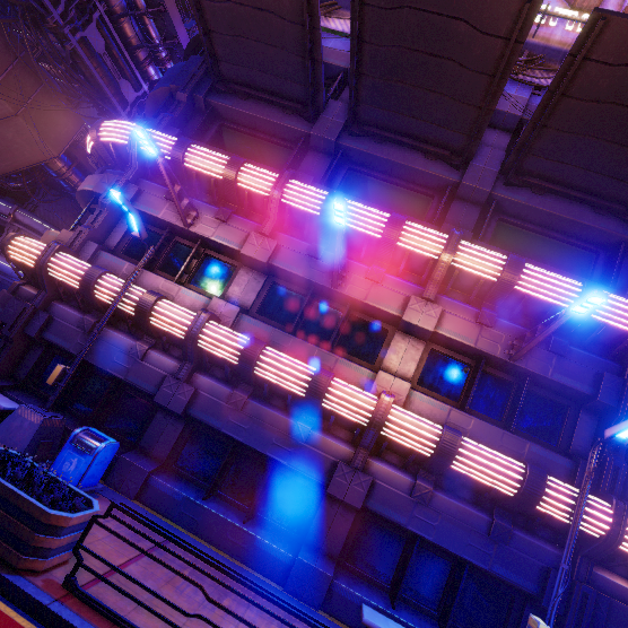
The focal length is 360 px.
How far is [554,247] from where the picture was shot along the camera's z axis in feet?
35.4

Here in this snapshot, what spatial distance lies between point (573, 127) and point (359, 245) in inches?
232

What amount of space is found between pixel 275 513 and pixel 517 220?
1085 cm

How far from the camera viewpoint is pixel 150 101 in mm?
14525

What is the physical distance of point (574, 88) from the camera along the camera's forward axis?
836 centimetres

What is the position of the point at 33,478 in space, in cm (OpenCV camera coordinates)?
(-433, 255, 553)

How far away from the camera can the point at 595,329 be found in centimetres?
886

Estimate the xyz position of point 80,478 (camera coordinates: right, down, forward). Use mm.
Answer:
(-4999, 3545, 7666)

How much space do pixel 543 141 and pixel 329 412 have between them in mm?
9041

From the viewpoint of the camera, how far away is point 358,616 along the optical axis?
7.51m

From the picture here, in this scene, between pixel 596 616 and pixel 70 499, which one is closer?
pixel 70 499

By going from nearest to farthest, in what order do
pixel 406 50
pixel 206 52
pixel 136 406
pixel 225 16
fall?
pixel 406 50 < pixel 136 406 < pixel 225 16 < pixel 206 52

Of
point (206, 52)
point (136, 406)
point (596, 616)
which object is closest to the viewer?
point (596, 616)

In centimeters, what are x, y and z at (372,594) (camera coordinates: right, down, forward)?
(132, 634, 781)

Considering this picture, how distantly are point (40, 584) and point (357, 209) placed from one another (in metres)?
9.65

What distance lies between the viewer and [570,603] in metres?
7.04

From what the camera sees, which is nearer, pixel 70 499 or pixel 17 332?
pixel 70 499

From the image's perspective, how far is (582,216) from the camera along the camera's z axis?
1028 cm

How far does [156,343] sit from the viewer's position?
33.5 feet

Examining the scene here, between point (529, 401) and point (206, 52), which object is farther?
point (206, 52)

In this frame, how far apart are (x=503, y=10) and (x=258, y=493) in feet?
39.0

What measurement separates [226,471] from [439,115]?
1136 cm

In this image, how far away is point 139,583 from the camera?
15.9 feet
